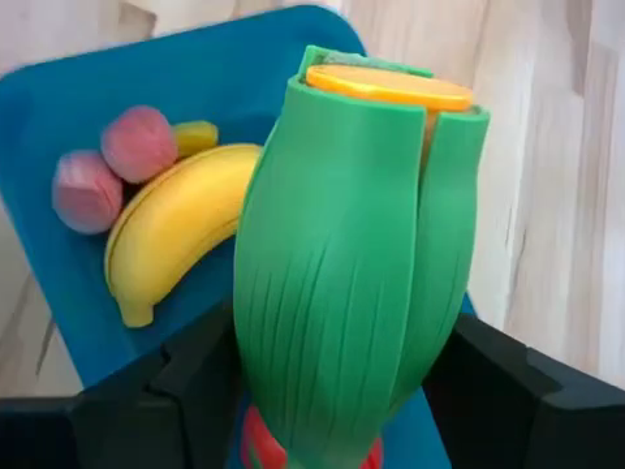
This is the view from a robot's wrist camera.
(1) What distance separates the spot at <296, 418> from the camera? Answer in cm. Use a full sentence.
Solution: The distance from the camera to the spot at <296, 418> comes out to 8.9 cm.
(2) What distance separates the teal tupperware located at <39, 110> from the camera? Answer in cm. Use a full sentence.
Solution: The distance from the camera to the teal tupperware located at <39, 110> comes out to 15.5 cm.
(3) What distance separates the spot at <539, 300> from the camera? Answer in cm. Use a full sentence.
Solution: The distance from the camera to the spot at <539, 300> comes out to 28.4 cm.
(4) What distance separates the spot at <310, 451> from the camera? Answer in cm. Use a full sentence.
Solution: The distance from the camera to the spot at <310, 451> comes out to 9.4 cm.
(5) What distance separates the spot at <91, 334> from the camera? Answer in cm. Use a full sentence.
Solution: The distance from the camera to the spot at <91, 334> comes out to 15.3 cm.
(6) What distance separates the spot at <112, 338> from the camera? Answer in cm. Use a full sentence.
Solution: The distance from the camera to the spot at <112, 338> comes out to 15.9 cm.
(7) At what distance from the camera does the spot at <107, 61> appear? Answer in cm. Use a full sentence.
Solution: Relative to the camera, the spot at <107, 61> sits at a depth of 16.7 cm.
(8) How far is the spot at <228, 30> from me, looking through this camera? Answer in cm. Use a full sentence.
Solution: The distance from the camera to the spot at <228, 30> is 19.1 cm.
